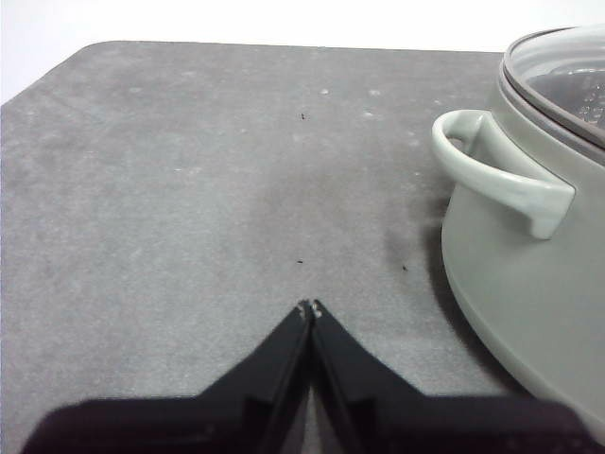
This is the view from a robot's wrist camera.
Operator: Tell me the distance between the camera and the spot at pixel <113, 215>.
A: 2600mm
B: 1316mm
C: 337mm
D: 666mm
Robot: C: 337mm
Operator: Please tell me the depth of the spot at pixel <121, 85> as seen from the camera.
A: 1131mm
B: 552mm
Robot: B: 552mm
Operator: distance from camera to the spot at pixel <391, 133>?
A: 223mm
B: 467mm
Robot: B: 467mm
